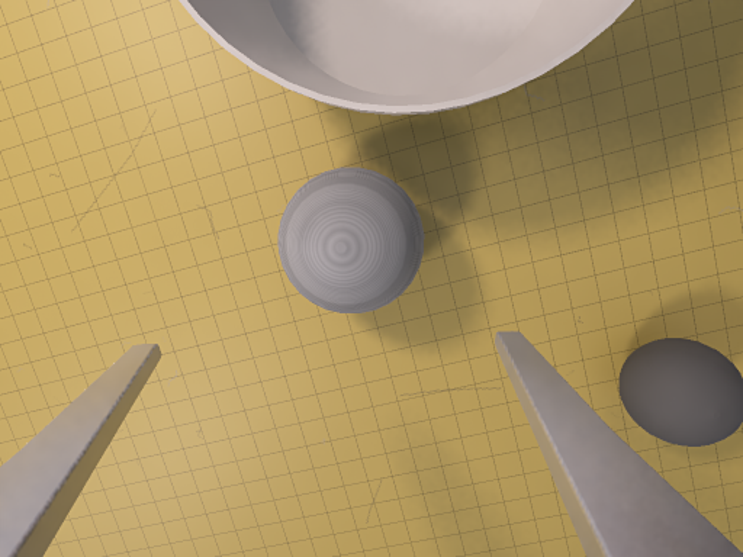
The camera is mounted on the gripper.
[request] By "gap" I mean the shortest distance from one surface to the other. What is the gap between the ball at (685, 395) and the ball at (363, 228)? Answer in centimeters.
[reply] 9.7 cm.
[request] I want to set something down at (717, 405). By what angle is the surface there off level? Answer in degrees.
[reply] 9 degrees.
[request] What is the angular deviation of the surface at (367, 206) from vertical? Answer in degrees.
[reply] 55 degrees.
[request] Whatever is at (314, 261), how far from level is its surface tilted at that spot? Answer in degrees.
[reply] 23 degrees.
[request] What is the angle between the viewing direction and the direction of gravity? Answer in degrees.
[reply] 10 degrees.
